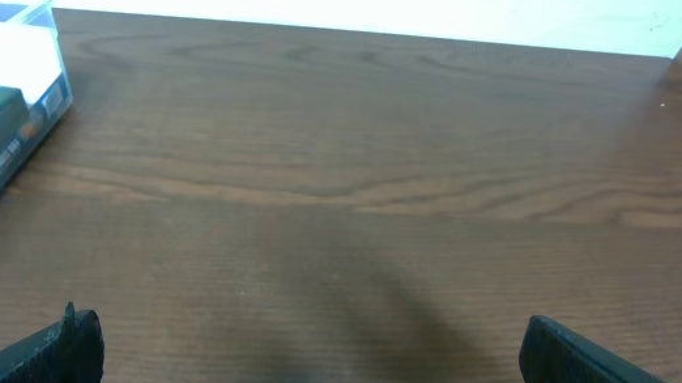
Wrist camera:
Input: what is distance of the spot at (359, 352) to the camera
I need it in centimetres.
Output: about 24.6 cm
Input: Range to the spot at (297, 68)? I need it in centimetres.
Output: about 48.7 cm
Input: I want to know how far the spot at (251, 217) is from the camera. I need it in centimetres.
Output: about 31.0 cm
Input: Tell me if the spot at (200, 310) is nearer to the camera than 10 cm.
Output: nope
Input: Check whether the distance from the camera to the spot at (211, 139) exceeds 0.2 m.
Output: yep
